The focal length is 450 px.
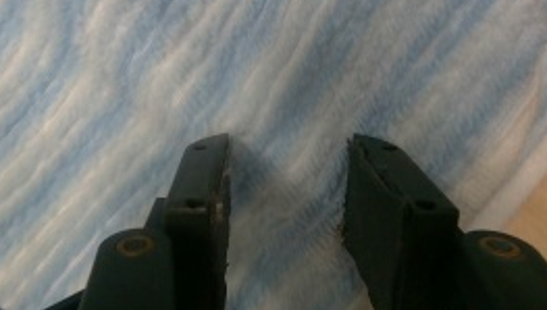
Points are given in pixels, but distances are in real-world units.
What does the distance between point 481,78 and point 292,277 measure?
6.0cm

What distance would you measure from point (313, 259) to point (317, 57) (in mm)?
46

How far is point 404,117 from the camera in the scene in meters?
0.103

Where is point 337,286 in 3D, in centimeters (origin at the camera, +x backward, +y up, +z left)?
(-9.4, -2.7, -1.3)

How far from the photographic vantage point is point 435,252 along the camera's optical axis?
0.245 feet

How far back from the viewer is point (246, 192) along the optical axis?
0.100 m

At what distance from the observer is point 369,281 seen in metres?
0.086

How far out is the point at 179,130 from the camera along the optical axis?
10.5cm

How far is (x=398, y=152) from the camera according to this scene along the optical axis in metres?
0.092

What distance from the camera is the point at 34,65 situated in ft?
0.350

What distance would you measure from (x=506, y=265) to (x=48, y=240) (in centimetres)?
8.8

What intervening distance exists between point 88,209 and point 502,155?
0.091 metres

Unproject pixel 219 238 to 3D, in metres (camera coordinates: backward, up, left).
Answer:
(-0.081, -0.015, 0.010)

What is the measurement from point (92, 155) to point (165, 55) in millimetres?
29

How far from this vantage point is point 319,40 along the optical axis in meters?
0.106

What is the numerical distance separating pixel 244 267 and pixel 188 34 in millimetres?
57

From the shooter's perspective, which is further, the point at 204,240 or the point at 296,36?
the point at 296,36

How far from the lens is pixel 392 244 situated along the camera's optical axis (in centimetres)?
7.7

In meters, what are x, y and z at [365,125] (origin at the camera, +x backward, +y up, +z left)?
(-0.103, 0.007, -0.020)

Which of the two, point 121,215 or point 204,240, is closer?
point 204,240
